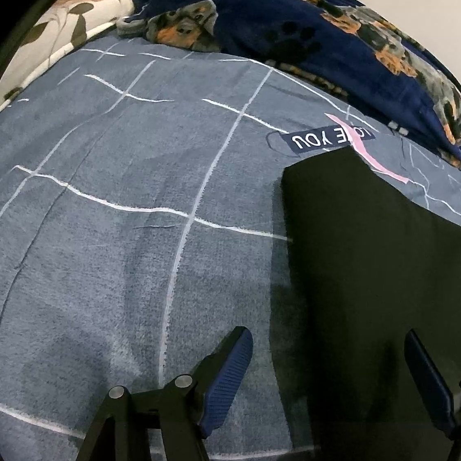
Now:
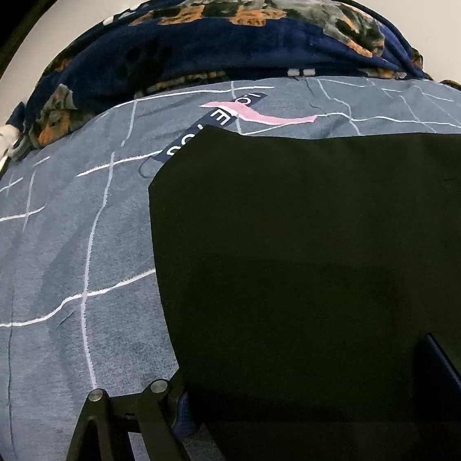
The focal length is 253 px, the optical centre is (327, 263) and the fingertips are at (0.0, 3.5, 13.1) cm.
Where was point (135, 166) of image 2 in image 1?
[263, 131]
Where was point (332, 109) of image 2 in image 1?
[416, 178]
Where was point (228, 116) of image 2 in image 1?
[345, 139]
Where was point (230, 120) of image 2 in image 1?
[345, 143]
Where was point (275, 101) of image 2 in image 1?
[378, 146]
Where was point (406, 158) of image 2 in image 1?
out of view
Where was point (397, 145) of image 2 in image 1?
[460, 236]
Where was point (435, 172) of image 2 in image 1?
out of view
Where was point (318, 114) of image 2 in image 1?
[408, 178]
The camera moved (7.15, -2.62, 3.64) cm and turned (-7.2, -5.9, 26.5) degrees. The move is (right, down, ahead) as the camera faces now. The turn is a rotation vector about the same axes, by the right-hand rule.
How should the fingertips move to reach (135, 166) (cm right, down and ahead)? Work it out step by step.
In image 1: (263, 131)
Lens distortion: too large to triangulate
Estimated depth ≈ 15.4 cm
Right of the camera ≈ -16.0 cm
Down from the camera ≈ -8.1 cm
From the fingertips = (right, down, depth) - fingertips = (-16.0, -8.1, 15.4) - (0.0, 3.5, 13.1) = (-16.0, -11.6, 2.3) cm
Is that point where the fingertips would close? no
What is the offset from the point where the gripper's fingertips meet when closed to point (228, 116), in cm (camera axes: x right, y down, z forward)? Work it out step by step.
In image 1: (345, 139)
Lens distortion: too large to triangulate
Estimated depth ≈ 20.6 cm
Right of the camera ≈ -9.8 cm
Down from the camera ≈ -14.5 cm
From the fingertips = (right, down, depth) - fingertips = (-9.8, -14.5, 20.6) - (0.0, 3.5, 13.1) = (-9.8, -18.0, 7.5) cm
Is that point where the fingertips would close? no
